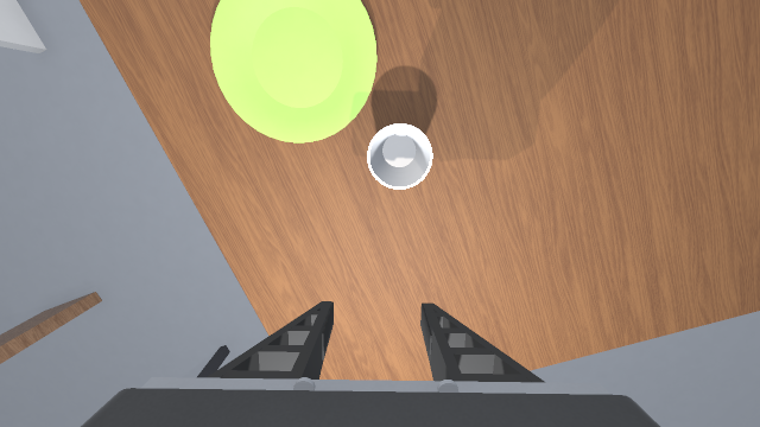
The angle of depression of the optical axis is 73 deg.
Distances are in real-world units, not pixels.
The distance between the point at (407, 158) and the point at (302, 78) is 172 millimeters.
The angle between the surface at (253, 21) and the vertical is 69 deg.
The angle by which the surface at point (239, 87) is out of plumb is 67 deg.
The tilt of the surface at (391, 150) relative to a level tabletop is 0 deg.
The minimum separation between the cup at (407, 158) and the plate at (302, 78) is 43 millimeters.
